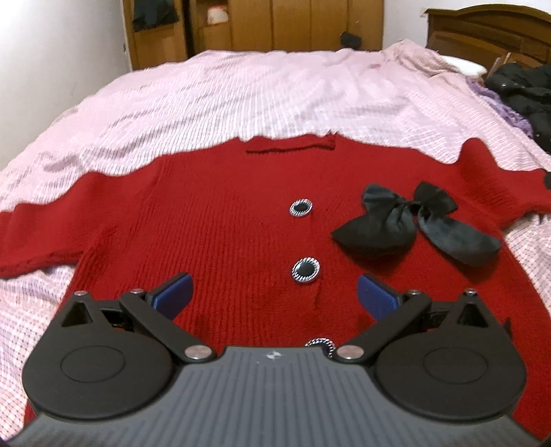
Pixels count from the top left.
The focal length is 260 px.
the spot at (72,221) depth ... 23 centimetres
distant one of the spot at (356,226), the spot at (177,181) ... the spot at (177,181)
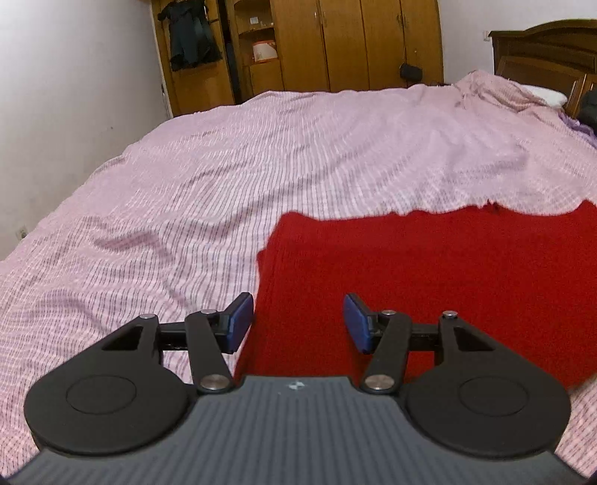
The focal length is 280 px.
the spot at (69,141) depth ... 138 centimetres
distant one of the spot at (252,60), the spot at (349,39) ... the spot at (252,60)
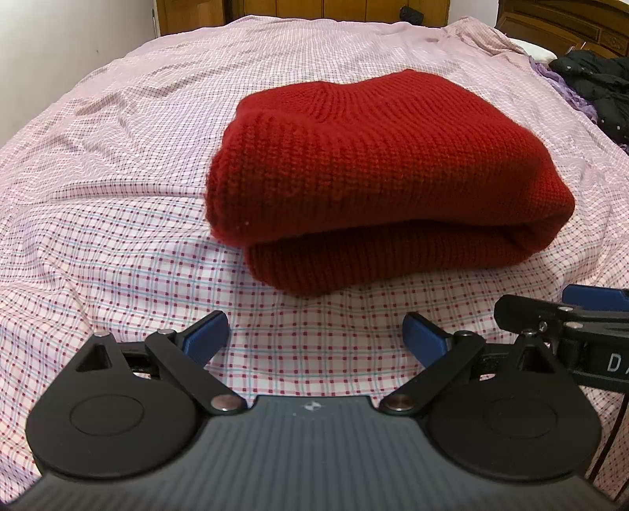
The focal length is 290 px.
the spot at (315,453) depth ... 5 centimetres
distant one of the spot at (114,259), the spot at (455,161) ... the spot at (114,259)
